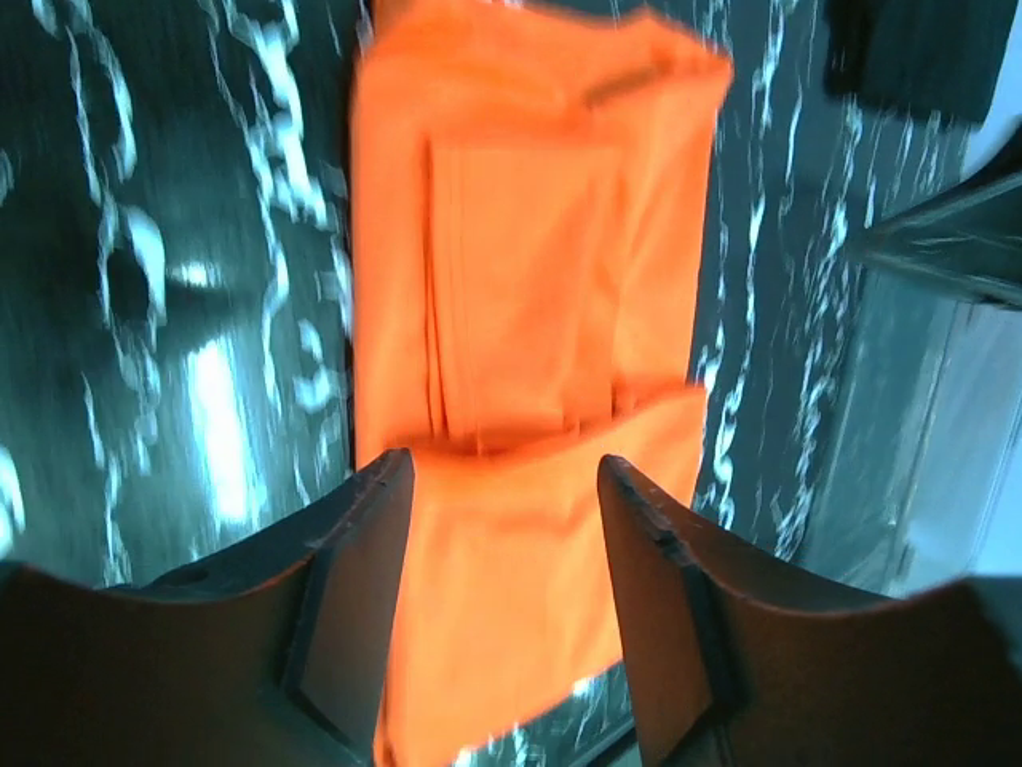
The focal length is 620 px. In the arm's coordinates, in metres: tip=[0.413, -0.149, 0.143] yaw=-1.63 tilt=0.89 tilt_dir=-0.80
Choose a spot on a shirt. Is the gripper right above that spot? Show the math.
Shirt: at (527, 242)
Going straight down, the gripper lands at: (293, 368)
Offset right in the picture ≈ 0.105 m
Offset up in the picture ≈ 0.048 m
Picture right, in the arm's axes = (cos(yaw), sin(yaw)) = (cos(-1.63), sin(-1.63)) = (-0.059, -0.998)
Picture up, in the arm's axes = (-sin(yaw), cos(yaw)) = (0.998, -0.059)
Move = offset right * picture right + offset up * picture up = 0.105 * (-0.059, -0.998) + 0.048 * (0.998, -0.059) = (0.042, -0.108) m
Target = tip + move = (0.413, -0.149) + (0.042, -0.108) = (0.455, -0.257) m
Length of the move = sqrt(0.042^2 + (-0.108)^2) = 0.116 m
Lined up (within 0.02 m)? 0.116 >= 0.02, so no
